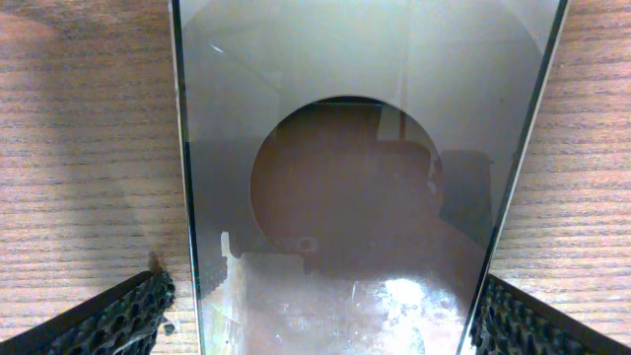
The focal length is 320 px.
**Question:** At what distance from the camera does the point at [384, 279] appear in centimeters? Leave out the unit.
**Answer:** 8.7

**Question:** Roughly how far is the point at [307, 326] from the point at [245, 238] in the actual scene in centimeters? Leave out the unit.
**Answer:** 3.3

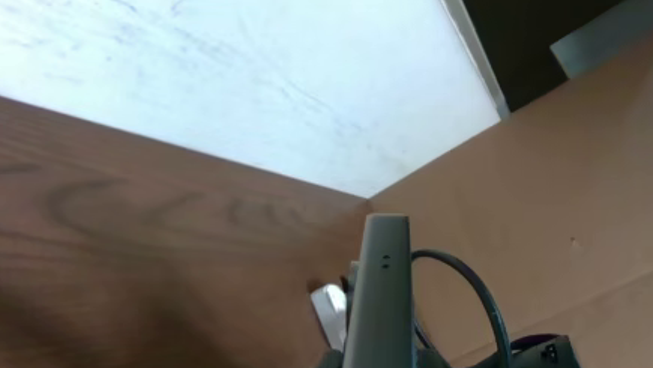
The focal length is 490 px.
**Question:** At what distance from the camera does the point at [364, 129] appear in centimeters? Leave out the unit.
**Answer:** 80.2

**Question:** Roughly how far is the point at [562, 134] from the point at [364, 129] in the actual scene in centimeters? Leave out the unit.
**Answer:** 43.7

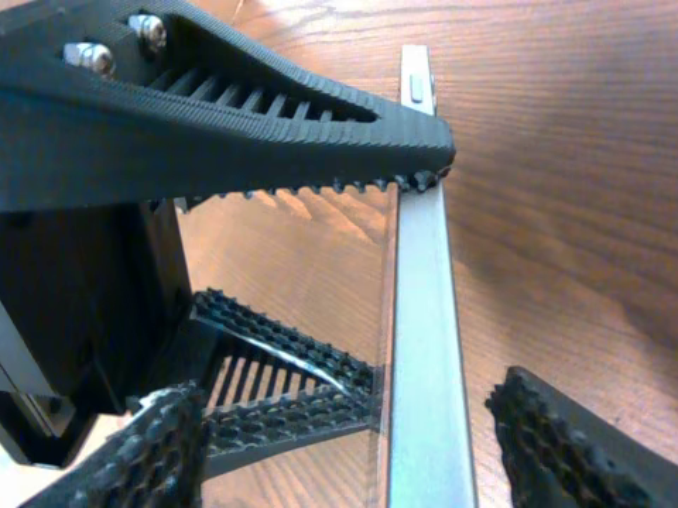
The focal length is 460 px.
**Question:** At what distance from the camera does the point at [126, 33] appear in centimeters? Leave out the unit.
**Answer:** 8.2

**Question:** Roughly how far is the point at [509, 469] from the point at [400, 363] in the actual scene in centimeters? Leave out the unit.
**Answer:** 4.0

